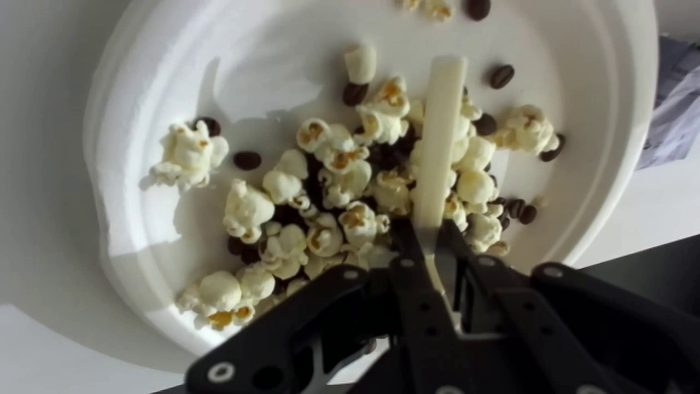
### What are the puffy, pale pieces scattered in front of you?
Popcorn

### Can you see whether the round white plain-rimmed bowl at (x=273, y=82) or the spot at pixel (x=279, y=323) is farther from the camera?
the round white plain-rimmed bowl at (x=273, y=82)

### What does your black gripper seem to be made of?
Probably plastic, with metal screws

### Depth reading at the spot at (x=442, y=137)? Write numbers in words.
fourteen centimetres

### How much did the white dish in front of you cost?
I can't tell its price from a photo.

